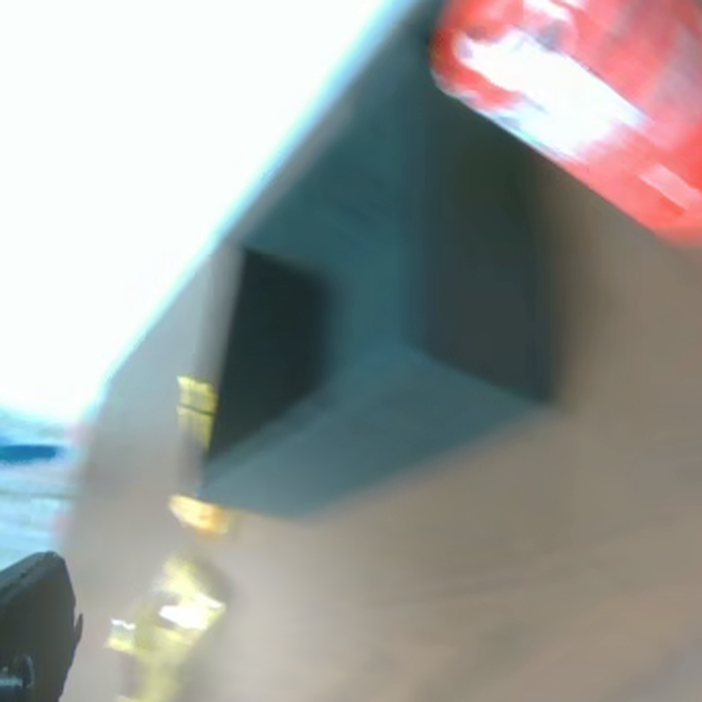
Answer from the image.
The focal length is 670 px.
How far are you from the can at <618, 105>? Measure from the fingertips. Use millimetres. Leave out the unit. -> 166
